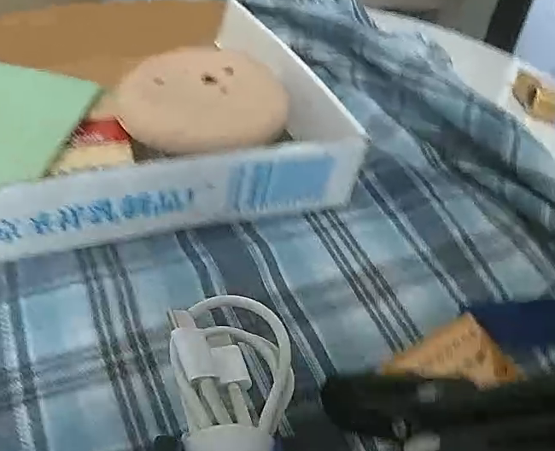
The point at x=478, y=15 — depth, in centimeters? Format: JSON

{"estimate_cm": 188.0}

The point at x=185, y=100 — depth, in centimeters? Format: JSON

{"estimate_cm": 23.4}

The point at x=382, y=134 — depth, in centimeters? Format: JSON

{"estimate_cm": 31.4}

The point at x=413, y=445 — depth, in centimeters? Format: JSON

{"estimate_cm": 8.8}

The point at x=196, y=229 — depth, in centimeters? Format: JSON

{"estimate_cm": 23.0}

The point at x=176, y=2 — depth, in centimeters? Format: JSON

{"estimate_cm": 33.3}

